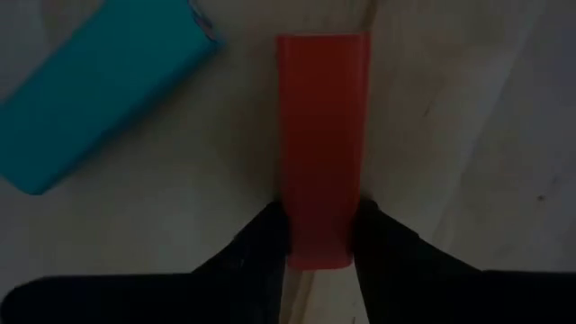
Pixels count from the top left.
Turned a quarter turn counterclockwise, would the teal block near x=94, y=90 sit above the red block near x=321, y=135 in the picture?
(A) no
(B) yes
(A) no

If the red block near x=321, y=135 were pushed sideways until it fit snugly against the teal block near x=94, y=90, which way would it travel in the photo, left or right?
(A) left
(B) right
(A) left

